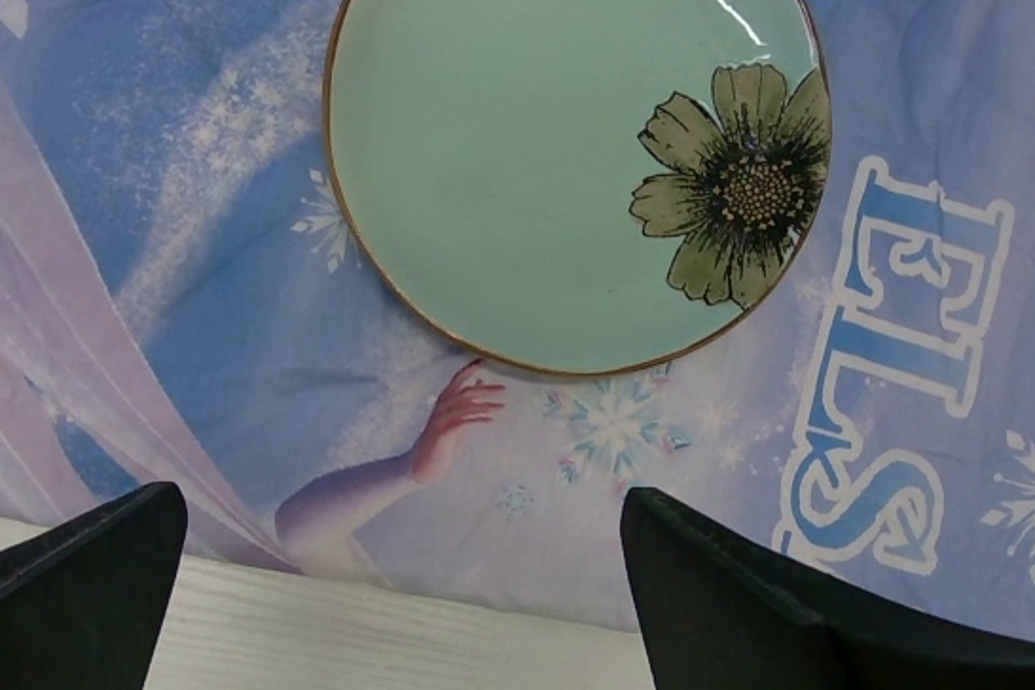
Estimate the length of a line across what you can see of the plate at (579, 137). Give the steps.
Physical size ≈ 19.5 cm
Opposite edges: (330, 162), (827, 162)
Size in pixels = 827 − 330 = 497 px
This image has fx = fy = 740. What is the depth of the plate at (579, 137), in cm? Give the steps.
Depth = focal length × physical size / size in pixels = 740 × 19.5 / 497 = 29.0 cm
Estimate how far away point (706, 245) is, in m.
0.296
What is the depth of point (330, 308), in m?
0.286
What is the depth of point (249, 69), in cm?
28.0
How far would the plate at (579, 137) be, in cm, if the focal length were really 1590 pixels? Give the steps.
Depth = focal length × physical size / size in pixels = 1590 × 19.5 / 497 = 62.4 cm
